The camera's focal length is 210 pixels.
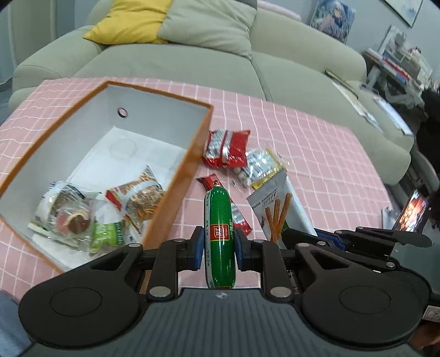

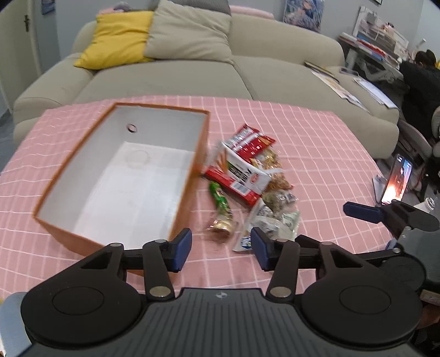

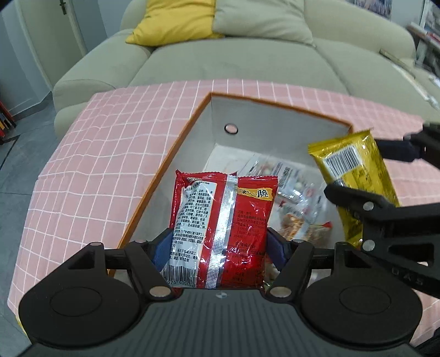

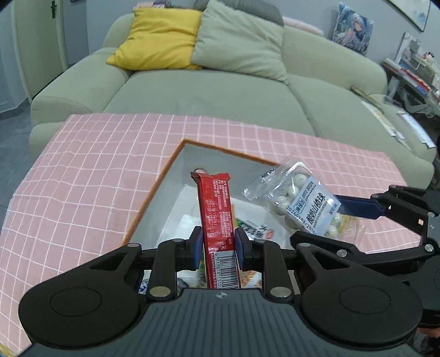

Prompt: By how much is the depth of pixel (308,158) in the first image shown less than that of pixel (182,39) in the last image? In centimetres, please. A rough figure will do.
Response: 24 cm

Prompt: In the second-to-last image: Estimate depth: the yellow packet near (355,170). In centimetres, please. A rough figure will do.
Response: Roughly 13 cm

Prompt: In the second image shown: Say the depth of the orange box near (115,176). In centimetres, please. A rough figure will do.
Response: Roughly 38 cm

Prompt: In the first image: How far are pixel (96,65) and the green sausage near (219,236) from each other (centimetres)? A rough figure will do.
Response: Roughly 78 cm

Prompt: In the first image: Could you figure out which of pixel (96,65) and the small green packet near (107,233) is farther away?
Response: Pixel (96,65)

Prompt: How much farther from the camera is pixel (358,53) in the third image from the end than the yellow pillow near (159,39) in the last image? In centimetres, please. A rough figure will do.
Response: 42 cm

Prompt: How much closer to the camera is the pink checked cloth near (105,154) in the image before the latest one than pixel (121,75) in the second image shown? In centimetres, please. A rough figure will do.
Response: 34 cm

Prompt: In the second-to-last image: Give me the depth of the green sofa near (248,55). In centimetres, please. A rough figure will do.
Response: Roughly 57 cm

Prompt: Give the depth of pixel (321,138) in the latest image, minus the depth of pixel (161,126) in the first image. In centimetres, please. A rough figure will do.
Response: 21 cm

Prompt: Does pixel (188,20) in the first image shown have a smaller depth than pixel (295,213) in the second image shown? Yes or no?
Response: No

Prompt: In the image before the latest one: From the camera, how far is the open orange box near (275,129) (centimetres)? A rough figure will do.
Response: Roughly 29 cm

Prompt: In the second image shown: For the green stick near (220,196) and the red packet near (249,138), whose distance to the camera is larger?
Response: The red packet

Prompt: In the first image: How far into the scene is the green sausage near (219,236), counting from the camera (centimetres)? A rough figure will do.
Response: Roughly 13 cm

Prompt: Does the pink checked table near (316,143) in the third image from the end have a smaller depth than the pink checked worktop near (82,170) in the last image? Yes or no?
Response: No

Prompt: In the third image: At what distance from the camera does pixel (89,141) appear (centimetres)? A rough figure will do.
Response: Roughly 39 cm

